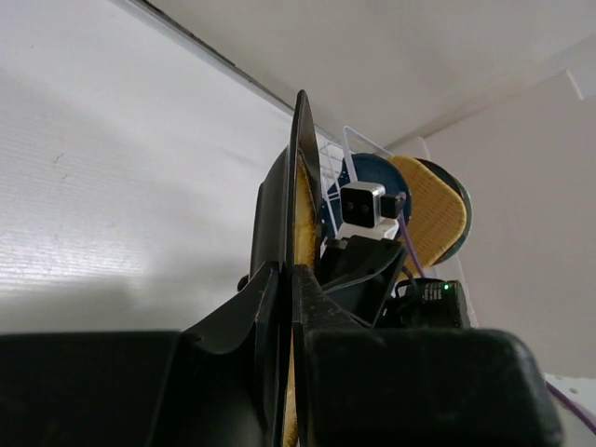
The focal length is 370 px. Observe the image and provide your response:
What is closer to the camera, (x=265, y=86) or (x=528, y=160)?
(x=265, y=86)

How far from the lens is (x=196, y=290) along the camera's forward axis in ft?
1.287

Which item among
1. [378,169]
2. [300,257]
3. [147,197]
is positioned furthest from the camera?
[378,169]

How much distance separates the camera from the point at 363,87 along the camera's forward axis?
72.2 centimetres

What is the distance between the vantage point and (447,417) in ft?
0.096

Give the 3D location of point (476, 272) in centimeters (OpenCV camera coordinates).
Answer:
(40.5, 10.1, 83.7)

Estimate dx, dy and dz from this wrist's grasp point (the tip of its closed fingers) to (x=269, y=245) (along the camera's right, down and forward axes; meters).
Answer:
(-0.007, -0.009, 0.001)

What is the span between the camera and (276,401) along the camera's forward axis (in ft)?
0.371

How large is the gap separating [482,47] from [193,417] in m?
0.815

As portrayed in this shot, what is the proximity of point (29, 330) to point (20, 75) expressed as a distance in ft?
0.695

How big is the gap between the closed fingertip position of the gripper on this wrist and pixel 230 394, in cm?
9.6

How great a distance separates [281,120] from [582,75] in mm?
646

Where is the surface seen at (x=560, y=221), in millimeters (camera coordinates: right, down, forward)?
(542, -16, 753)

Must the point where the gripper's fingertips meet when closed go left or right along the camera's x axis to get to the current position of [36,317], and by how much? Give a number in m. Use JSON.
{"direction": "left", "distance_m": 0.188}

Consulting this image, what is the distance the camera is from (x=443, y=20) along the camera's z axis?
60.0 centimetres

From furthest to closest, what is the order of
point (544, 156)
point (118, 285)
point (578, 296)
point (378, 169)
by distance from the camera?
1. point (544, 156)
2. point (578, 296)
3. point (378, 169)
4. point (118, 285)

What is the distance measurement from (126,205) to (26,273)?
107 mm

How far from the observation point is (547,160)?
0.779m

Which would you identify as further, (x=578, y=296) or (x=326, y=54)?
(x=578, y=296)

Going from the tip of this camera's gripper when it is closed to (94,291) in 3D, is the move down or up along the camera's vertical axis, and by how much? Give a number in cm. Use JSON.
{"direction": "down", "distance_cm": 3.6}

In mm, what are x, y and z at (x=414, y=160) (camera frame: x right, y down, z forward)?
(207, -123, 658)

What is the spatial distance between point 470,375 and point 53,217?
34.1cm

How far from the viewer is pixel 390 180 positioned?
23.21 inches

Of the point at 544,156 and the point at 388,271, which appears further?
the point at 544,156

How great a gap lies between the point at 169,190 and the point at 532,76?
32.38 inches

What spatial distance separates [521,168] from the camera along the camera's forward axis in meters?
0.807

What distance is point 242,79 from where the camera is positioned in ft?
1.978
